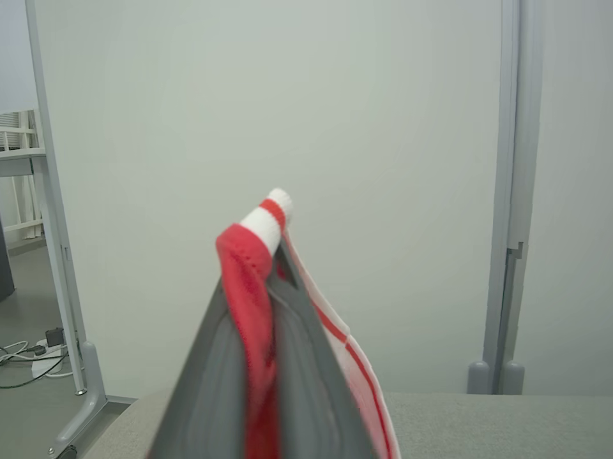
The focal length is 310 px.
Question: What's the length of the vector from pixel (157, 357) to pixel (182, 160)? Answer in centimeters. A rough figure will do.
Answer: 51

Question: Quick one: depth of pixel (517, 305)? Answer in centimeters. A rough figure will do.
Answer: 68

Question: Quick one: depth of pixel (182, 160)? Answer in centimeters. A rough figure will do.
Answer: 65

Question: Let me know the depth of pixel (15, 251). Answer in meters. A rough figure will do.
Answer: 2.45

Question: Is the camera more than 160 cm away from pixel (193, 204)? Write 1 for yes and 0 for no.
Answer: 0

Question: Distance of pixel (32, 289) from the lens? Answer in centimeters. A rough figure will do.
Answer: 167

